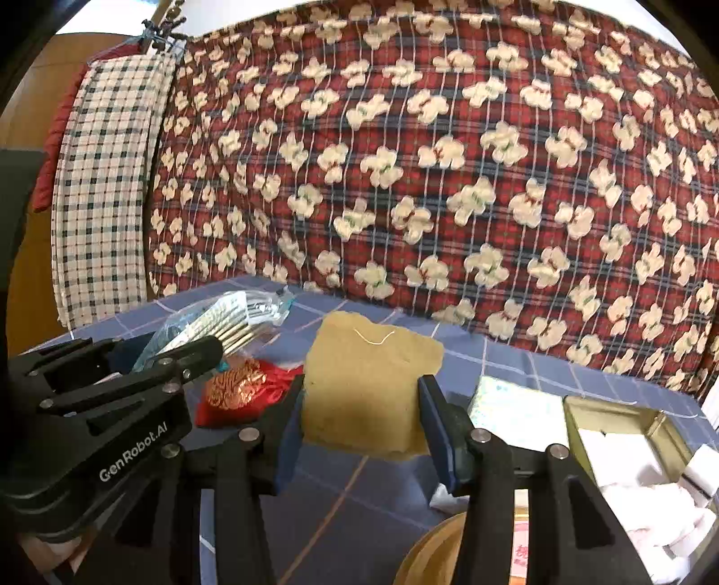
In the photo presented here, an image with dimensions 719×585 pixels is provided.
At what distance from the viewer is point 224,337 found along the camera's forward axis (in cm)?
14.6

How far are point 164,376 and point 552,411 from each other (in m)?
0.269

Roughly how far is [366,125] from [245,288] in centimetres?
39.4

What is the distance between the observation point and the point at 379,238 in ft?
1.536

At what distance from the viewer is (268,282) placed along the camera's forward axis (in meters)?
0.589

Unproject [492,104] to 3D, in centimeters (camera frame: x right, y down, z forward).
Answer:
(21.1, -33.4, 32.0)

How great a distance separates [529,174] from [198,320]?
0.462 meters

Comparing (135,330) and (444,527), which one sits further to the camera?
(135,330)

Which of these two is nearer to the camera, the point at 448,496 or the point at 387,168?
the point at 448,496

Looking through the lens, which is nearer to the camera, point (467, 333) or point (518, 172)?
point (518, 172)

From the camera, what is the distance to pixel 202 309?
0.488 feet

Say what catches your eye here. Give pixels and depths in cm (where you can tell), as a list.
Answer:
- pale patterned packet (512, 410): 18.9 cm
- tan sponge-like square (369, 383): 11.2 cm
- pink label (521, 549)
- open gold tin box (629, 427)

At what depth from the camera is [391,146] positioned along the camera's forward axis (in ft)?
1.332

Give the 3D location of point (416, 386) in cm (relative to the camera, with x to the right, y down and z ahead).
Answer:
(2.3, 3.3, 11.4)

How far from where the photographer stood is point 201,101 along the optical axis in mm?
508

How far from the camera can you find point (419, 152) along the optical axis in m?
0.392

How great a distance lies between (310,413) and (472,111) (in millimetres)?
474

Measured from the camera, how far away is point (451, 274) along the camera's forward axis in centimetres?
44.5
